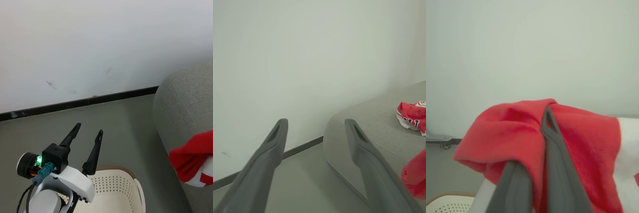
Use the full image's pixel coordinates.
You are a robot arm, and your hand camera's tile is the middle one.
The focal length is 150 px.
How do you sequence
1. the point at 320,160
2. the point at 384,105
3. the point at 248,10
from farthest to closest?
the point at 320,160
the point at 384,105
the point at 248,10

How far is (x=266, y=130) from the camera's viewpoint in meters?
0.769

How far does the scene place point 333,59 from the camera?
85.3 cm

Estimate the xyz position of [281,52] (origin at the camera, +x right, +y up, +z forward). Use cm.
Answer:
(-17.9, 25.6, 67.5)

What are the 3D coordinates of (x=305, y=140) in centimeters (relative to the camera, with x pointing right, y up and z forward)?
(-9.2, -22.2, 94.7)

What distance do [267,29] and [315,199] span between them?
2.573 feet

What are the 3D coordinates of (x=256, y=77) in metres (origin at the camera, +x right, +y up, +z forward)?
(-0.285, 0.134, 0.654)

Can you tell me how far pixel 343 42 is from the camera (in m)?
0.844

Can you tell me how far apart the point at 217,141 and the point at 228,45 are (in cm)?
42.6

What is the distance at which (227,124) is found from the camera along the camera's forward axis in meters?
0.650

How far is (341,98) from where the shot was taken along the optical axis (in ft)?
3.299

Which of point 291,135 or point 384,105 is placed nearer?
point 384,105

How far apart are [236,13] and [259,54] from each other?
17.0cm

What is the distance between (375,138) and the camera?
487 millimetres

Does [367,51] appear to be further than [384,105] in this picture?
Yes

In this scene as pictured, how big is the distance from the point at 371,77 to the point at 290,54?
67.0 cm

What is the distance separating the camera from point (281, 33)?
2.116 ft

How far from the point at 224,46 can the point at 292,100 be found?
0.394 meters

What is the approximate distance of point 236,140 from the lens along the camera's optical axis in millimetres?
698

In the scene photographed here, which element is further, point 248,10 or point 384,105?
point 384,105

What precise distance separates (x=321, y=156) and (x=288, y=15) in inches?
30.54

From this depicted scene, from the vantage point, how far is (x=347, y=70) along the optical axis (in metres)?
0.944

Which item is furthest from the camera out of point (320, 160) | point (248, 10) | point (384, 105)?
point (320, 160)
